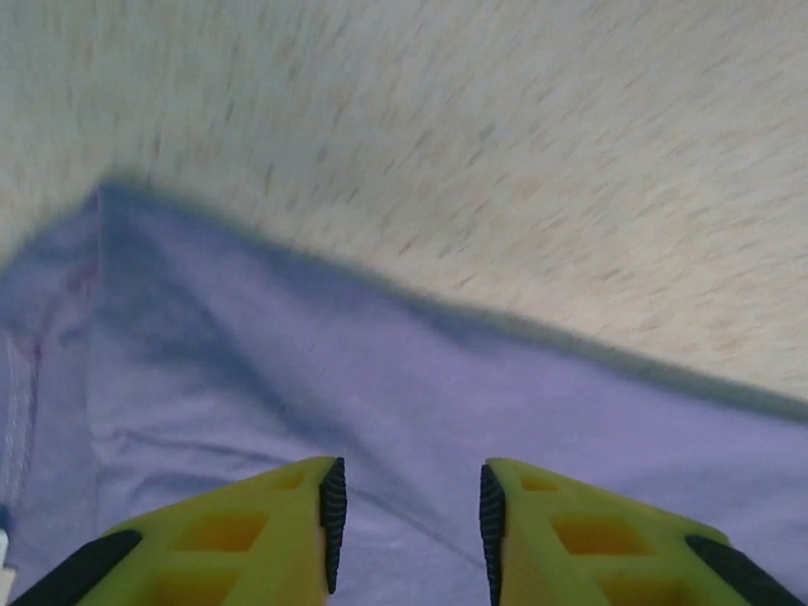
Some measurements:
Operator: How far does the hand need to go straight ahead to be even with the cloth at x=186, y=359 in inches? Leave out the unit.
Robot: 3.0
Operator: Estimate how far the cloth sits to the left or right of the gripper tips. Report lengths in inches. Leave out the unit. Use signs: + is left.
Robot: 3.2
